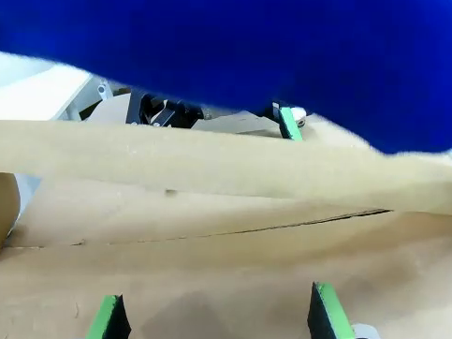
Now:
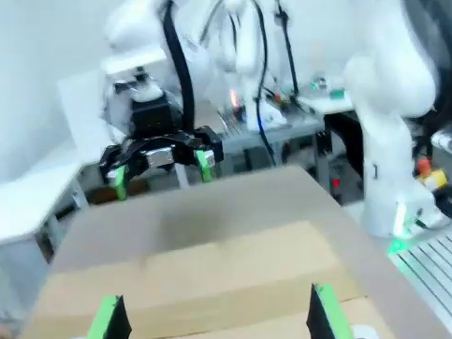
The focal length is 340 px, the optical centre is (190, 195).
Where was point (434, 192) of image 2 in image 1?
out of view
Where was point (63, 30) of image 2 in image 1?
out of view
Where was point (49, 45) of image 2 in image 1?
out of view
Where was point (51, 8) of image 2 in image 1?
out of view
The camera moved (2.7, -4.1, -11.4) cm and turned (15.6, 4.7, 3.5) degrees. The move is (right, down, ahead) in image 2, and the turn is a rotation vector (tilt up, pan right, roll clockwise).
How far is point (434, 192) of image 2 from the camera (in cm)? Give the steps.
Match in image 1: out of view, so can't triangulate
Estimated depth ≈ 72.7 cm
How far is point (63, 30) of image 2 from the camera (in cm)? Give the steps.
Match in image 1: out of view, so can't triangulate
Estimated depth ≈ 282.1 cm
